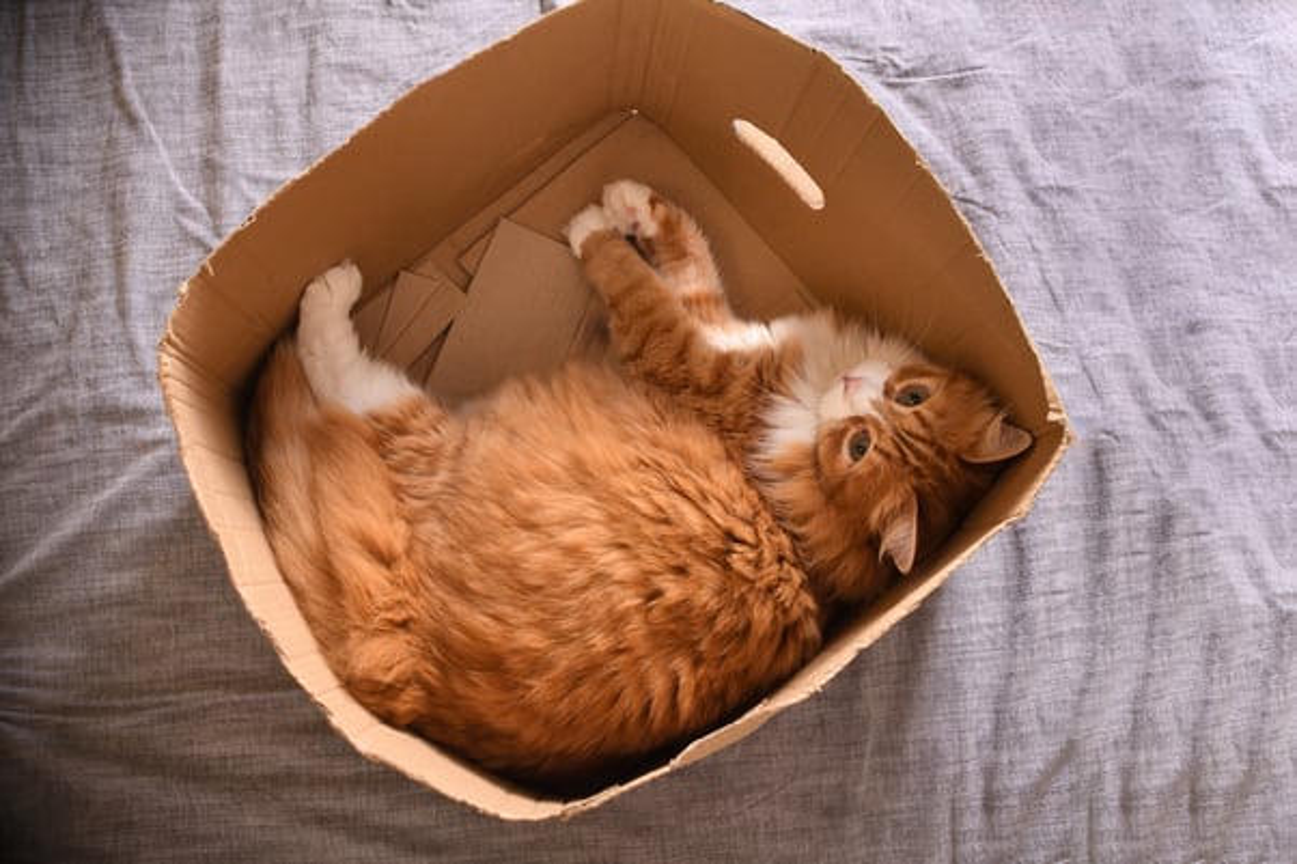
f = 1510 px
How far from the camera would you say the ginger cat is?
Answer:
around 76.7 cm
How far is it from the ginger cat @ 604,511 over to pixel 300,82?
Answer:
around 31.6 cm
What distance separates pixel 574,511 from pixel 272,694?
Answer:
around 19.9 cm
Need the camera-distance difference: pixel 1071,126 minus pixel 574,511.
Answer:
around 13.0 cm
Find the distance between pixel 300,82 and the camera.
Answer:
around 86.8 cm
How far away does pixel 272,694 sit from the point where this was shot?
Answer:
around 81.1 cm
